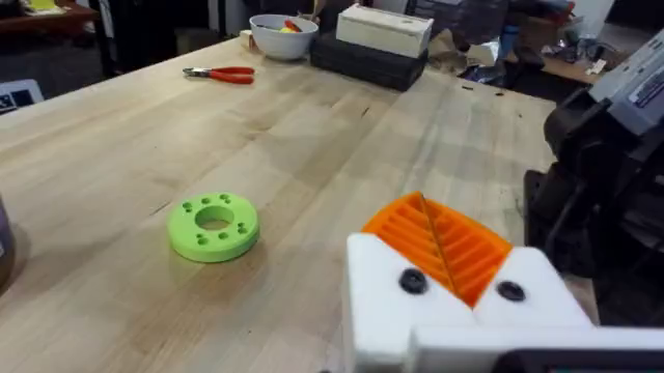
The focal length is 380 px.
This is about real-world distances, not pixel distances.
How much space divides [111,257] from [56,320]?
0.069 meters

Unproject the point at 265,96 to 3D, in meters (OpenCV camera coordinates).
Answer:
(-0.116, -0.170, 0.687)

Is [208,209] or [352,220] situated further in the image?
[352,220]

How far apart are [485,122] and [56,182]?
0.680 metres

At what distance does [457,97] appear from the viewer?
0.807 meters

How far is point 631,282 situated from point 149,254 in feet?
5.024

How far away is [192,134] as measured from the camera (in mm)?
549

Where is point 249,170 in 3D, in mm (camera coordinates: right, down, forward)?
(-103, -26, 491)

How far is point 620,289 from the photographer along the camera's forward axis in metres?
1.251

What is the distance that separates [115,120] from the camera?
0.553 m

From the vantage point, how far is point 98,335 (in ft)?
0.950

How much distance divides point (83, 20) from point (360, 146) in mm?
1333

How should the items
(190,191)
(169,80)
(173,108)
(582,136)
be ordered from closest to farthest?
(582,136) < (190,191) < (173,108) < (169,80)

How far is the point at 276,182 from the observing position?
47.7 cm

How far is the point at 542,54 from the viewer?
5.452ft

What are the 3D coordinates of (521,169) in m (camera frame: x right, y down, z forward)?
(0.299, -0.033, 0.587)

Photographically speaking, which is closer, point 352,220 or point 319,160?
point 352,220

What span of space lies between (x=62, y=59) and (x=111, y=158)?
3.216 meters

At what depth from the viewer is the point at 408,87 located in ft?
2.606

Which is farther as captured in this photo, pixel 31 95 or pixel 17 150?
pixel 31 95

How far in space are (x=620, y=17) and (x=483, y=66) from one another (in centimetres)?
79.5

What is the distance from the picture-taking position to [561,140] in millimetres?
387

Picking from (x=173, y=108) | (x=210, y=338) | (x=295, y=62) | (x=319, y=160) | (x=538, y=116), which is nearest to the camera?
(x=210, y=338)
